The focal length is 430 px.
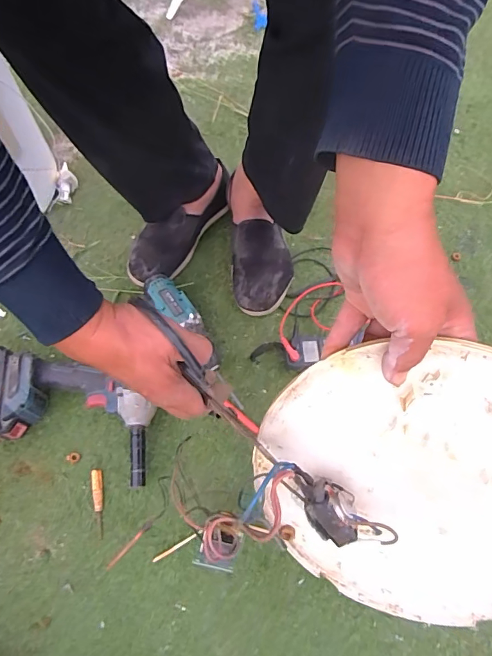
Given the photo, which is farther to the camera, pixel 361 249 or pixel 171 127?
pixel 171 127

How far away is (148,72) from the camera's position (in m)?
0.515

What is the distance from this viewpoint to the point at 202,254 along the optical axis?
783 mm

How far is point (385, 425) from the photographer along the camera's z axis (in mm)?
343

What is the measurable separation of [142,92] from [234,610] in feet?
2.096

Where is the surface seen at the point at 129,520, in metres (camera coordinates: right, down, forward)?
(-0.159, 0.263, 0.593)

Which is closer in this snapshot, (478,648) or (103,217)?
(478,648)

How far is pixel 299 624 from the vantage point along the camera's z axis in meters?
0.531

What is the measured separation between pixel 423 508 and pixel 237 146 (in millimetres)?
806

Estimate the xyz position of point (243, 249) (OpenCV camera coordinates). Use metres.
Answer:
(-0.003, -0.128, 0.709)

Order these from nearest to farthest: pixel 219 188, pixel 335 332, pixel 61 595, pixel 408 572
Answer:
pixel 335 332 < pixel 408 572 < pixel 61 595 < pixel 219 188

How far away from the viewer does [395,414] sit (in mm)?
337

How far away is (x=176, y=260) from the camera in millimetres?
745

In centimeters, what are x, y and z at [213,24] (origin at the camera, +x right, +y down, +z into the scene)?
(-8.7, -82.3, 118.3)

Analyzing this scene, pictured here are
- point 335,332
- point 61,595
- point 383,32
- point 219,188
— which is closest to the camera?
point 383,32

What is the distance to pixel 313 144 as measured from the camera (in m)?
0.456

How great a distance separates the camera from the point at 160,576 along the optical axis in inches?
22.25

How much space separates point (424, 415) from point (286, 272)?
1.406ft

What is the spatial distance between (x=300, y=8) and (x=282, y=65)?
0.049 meters

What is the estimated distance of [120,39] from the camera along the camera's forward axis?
46.6cm

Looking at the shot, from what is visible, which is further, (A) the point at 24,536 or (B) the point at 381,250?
(A) the point at 24,536

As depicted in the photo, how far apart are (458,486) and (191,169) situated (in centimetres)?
55.5

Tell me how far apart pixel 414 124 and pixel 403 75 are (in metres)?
0.027
